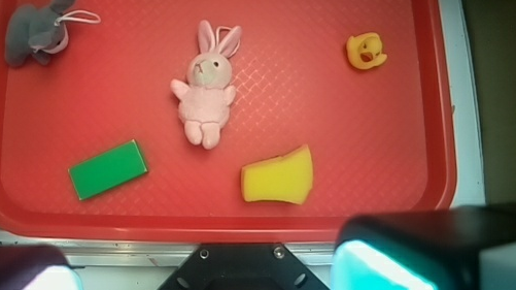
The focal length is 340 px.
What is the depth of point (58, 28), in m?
0.269
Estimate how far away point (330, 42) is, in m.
0.302
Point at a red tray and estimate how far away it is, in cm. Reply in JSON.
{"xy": [208, 222], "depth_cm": 27.2}
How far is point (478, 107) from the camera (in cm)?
30.4
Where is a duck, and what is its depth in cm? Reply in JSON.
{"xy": [367, 50], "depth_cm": 28.1}
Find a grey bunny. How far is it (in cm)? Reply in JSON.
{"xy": [38, 28], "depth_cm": 26.7}
